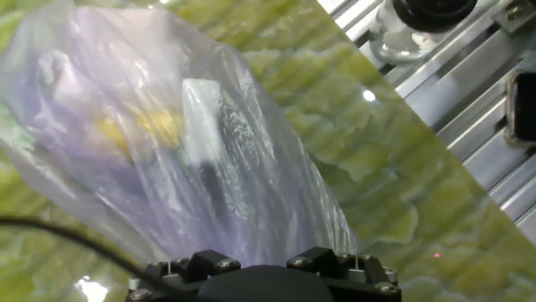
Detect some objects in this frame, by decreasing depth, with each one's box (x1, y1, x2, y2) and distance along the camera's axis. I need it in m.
1. clear glass jar: [370, 0, 477, 65]; 0.345 m
2. yellow object: [95, 110, 185, 156]; 0.289 m

